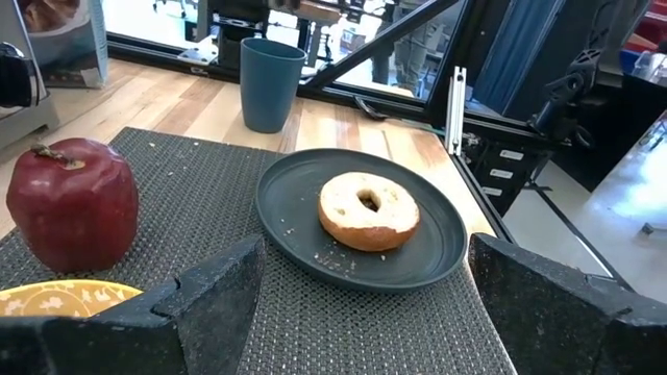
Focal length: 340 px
- If columns are counted from the image's right edge, is the bagel at pixel (x=373, y=228)'s column number minus the red fruit at pixel (x=73, y=197)'s positive or negative?
- negative
- Subtracting the camera distance of the red fruit at pixel (x=73, y=197) from that of the bagel at pixel (x=373, y=228), is the result negative or positive?
- positive
- To move the bagel at pixel (x=373, y=228) onto the spot of the red fruit at pixel (x=73, y=197) by the shortest path, which way does it go in the image, right or left?
- left
